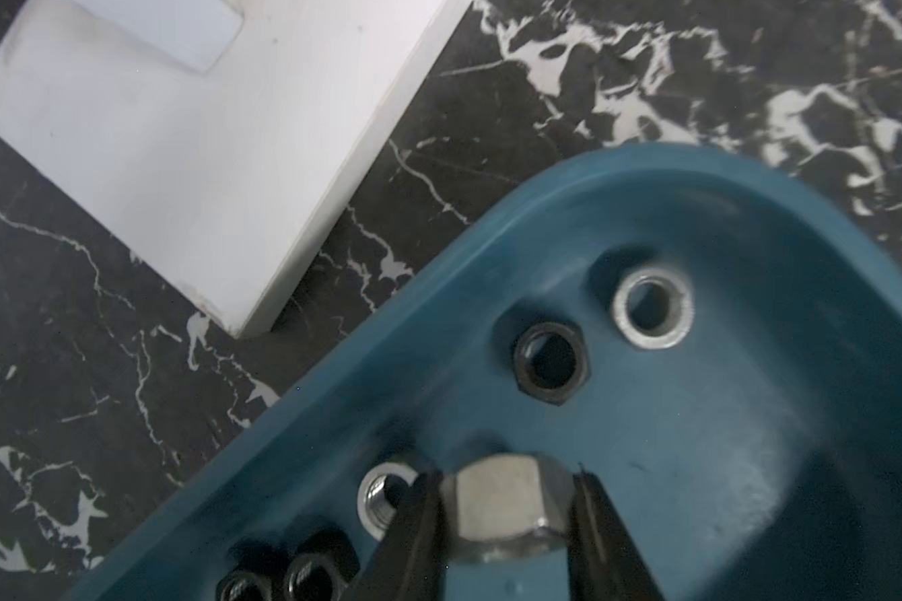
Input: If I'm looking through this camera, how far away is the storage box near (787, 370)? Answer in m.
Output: 0.142m
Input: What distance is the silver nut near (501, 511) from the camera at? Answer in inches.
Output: 3.1in
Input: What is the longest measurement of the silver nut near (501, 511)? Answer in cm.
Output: 2.3cm
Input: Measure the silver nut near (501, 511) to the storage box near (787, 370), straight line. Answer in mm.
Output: 109mm
